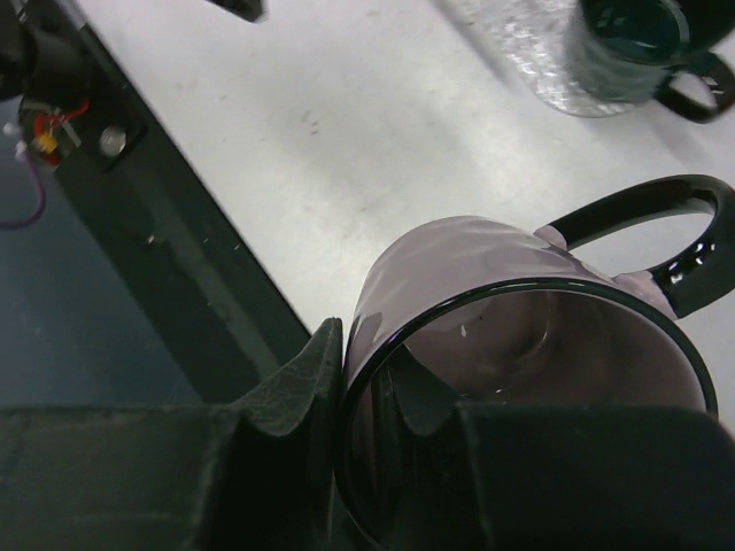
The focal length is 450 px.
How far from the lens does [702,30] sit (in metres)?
0.278

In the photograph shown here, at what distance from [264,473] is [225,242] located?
1.334 feet

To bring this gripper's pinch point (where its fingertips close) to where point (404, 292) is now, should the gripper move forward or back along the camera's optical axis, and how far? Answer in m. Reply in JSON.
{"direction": "back", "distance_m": 0.036}

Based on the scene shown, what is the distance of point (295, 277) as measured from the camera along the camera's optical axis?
0.410 meters

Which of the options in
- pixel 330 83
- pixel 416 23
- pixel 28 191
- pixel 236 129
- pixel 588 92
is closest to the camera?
pixel 588 92

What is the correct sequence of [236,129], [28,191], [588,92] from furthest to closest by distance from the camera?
[28,191], [236,129], [588,92]

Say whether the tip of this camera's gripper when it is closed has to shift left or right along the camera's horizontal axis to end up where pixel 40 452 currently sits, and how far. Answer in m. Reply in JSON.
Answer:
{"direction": "left", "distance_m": 0.020}

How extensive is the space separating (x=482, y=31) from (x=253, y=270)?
0.280 metres

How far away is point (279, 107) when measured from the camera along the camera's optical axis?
0.405 m

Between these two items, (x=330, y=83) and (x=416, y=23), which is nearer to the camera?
(x=416, y=23)

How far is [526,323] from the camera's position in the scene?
0.160 metres

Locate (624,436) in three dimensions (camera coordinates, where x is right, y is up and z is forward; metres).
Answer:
(0.019, -0.012, 0.032)

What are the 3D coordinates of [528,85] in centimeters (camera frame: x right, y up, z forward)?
(12.5, 14.4, 34.4)

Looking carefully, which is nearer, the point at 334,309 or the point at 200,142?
the point at 334,309

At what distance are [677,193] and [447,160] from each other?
0.259 meters

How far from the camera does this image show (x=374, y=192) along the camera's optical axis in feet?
1.261

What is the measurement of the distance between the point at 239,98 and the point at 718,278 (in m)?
0.406

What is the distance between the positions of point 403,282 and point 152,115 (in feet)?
1.391

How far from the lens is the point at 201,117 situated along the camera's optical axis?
1.407 ft

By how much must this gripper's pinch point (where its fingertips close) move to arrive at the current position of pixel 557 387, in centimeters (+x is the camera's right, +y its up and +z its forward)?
(6.7, -1.9, 0.1)

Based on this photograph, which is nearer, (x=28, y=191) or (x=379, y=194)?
(x=379, y=194)

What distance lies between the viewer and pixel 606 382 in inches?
5.25

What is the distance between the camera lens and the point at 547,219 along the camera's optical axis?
0.346 m

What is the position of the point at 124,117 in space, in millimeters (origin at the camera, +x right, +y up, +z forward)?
(-239, 156, 446)

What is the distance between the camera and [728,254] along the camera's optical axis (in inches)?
3.84

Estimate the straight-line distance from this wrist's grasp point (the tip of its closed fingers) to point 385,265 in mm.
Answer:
24

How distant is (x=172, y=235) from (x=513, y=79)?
33.8 cm
